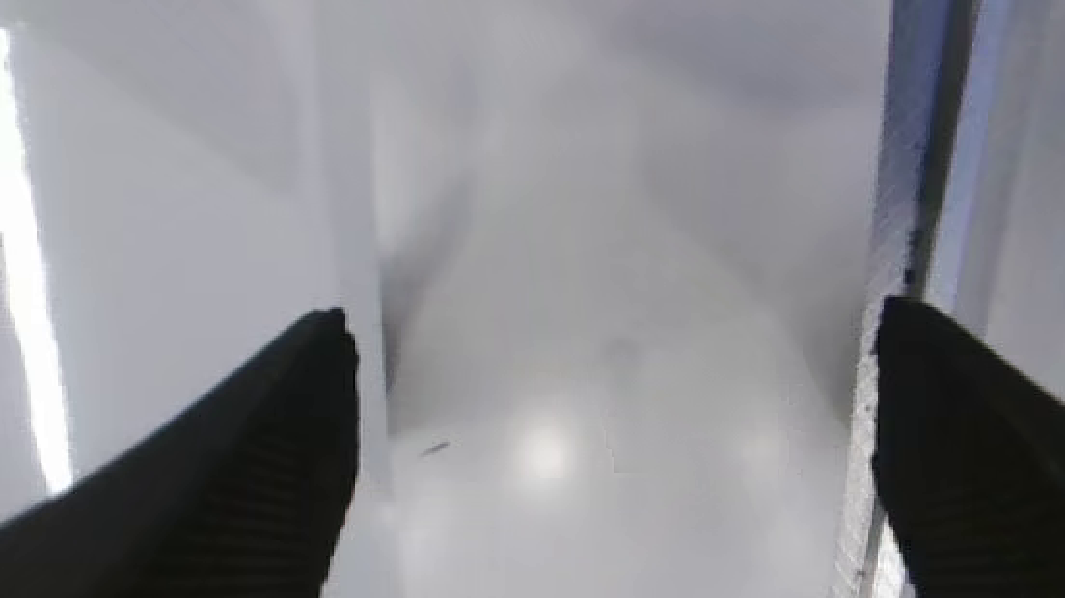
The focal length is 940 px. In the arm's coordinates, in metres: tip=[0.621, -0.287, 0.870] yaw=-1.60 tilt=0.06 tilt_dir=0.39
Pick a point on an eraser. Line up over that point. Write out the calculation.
Eraser: at (622, 220)
Spot straight below the gripper: (613, 329)
Error right in the picture: about 0.001 m
Error up in the picture: about 0.015 m
Picture right, in the arm's axes = (cos(yaw), sin(yaw)) = (cos(-1.60), sin(-1.60)) = (-0.029, -1.000)
Picture up, in the arm's axes = (-sin(yaw), cos(yaw)) = (1.000, -0.029)
Move = error right * picture right + error up * picture up = 0.001 * (-0.029, -1.000) + 0.015 * (1.000, -0.029) = (0.015, -0.001) m
Goal = tip + move = (0.621, -0.287) + (0.015, -0.001) = (0.636, -0.288) m
Distance to move = sqrt(0.015^2 + (-0.001)^2) = 0.015 m
Already lined up (within 0.02 m)? 0.015 < 0.02, so yes
